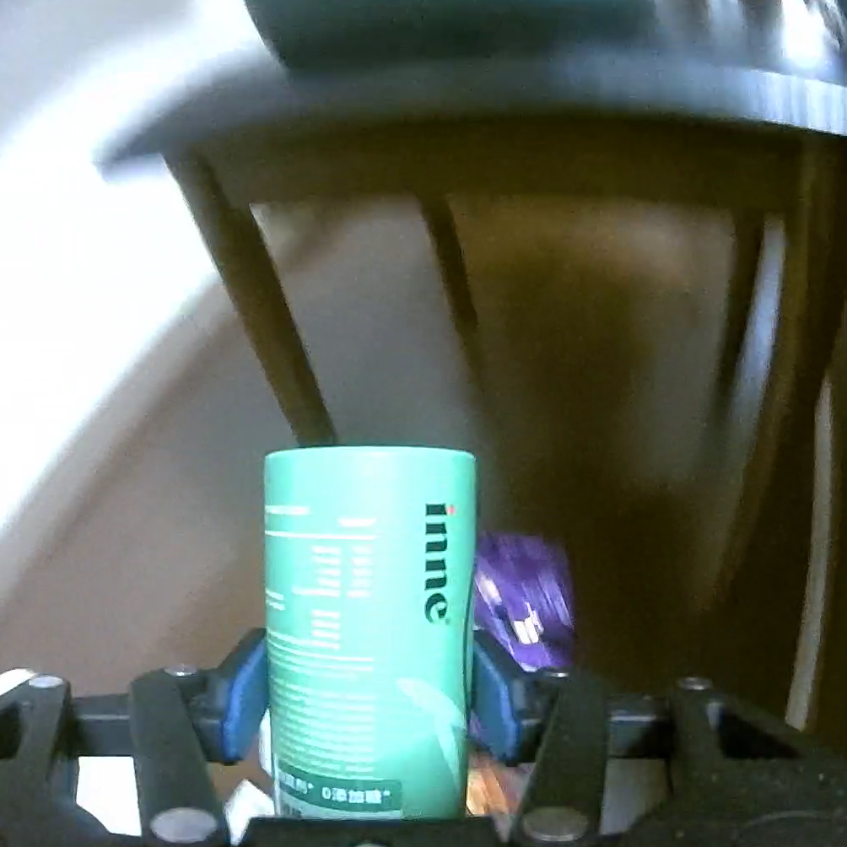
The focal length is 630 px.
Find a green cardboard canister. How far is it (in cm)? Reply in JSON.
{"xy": [370, 633], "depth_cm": 10.6}
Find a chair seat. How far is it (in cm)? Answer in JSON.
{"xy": [472, 93], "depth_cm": 20.7}
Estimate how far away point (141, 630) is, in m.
0.640
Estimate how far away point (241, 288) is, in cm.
40.0
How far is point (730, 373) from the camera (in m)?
0.632
